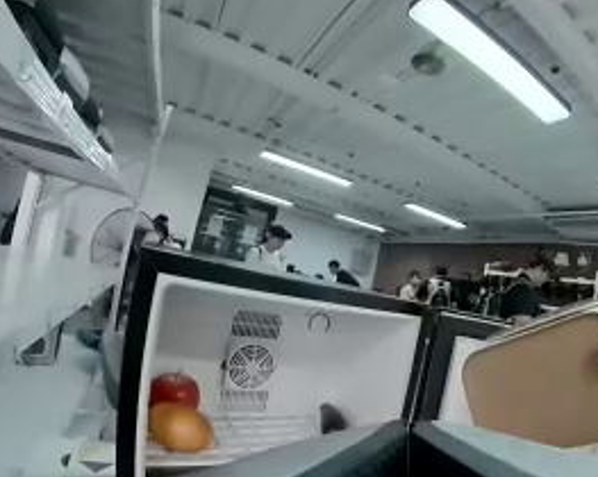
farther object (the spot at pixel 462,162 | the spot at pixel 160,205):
The spot at pixel 160,205
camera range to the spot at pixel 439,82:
2.40 m
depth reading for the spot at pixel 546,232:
3.97 m
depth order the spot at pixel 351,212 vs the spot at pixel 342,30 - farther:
The spot at pixel 351,212
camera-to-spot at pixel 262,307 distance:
0.63 m
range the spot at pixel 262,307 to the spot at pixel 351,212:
4.39 m
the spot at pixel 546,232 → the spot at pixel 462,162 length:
1.87 m
